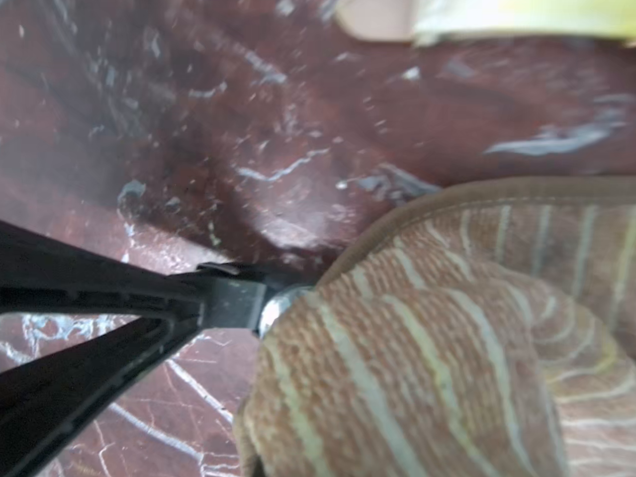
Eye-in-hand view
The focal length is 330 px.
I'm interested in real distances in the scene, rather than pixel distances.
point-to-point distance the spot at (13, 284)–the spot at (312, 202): 9.2 cm
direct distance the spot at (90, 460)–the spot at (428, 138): 26.2 cm
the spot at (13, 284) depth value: 6.7 cm
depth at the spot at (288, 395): 6.5 cm
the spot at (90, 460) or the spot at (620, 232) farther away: The spot at (90, 460)
